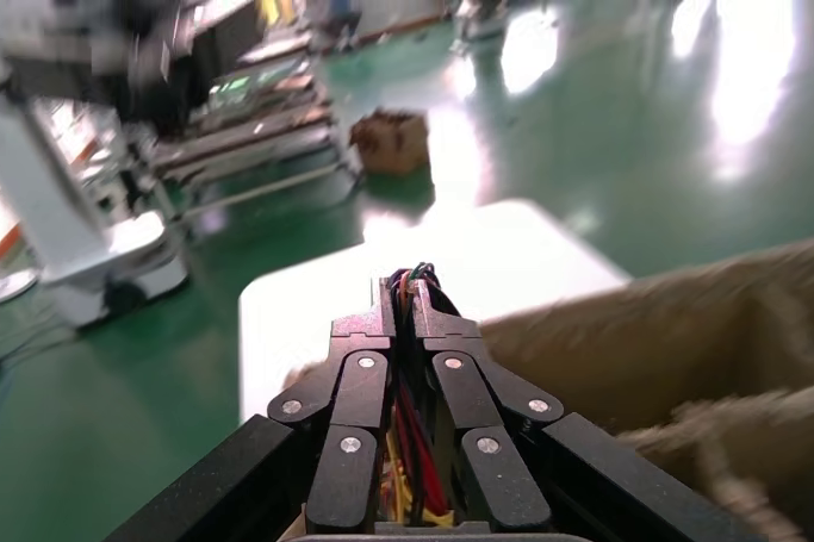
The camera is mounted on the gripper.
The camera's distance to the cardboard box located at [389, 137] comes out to 3.05 m.
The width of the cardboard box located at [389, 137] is 0.50 m.
